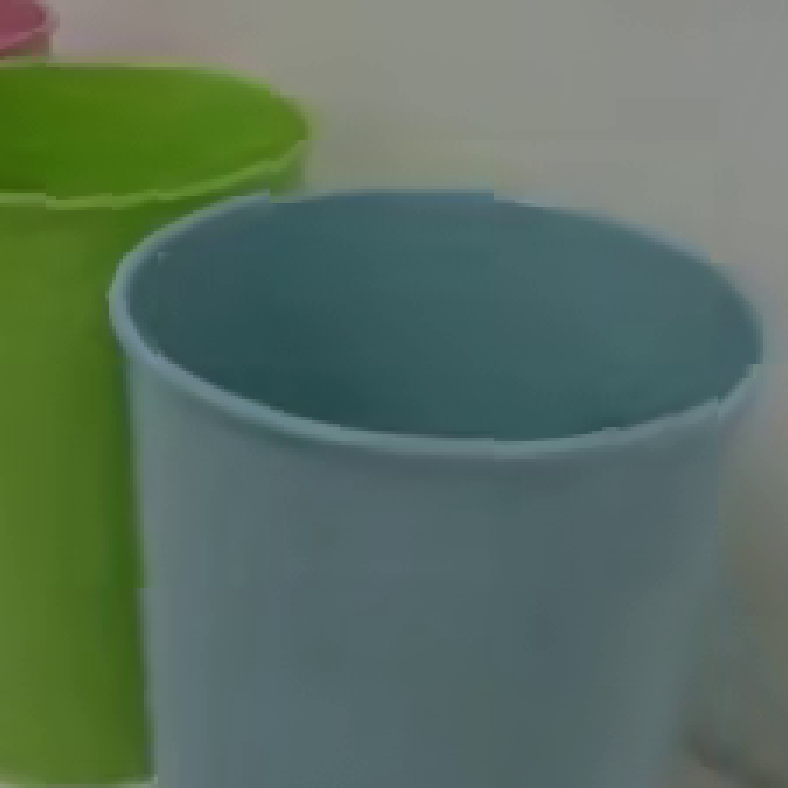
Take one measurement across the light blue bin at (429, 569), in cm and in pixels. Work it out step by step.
Physical size: about 13.9 cm
Edges: (148, 665), (695, 665)
Apparent size = 695 - 148 = 547 px
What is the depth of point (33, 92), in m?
0.53
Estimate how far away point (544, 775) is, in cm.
32.7
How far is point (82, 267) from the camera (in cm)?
39.9
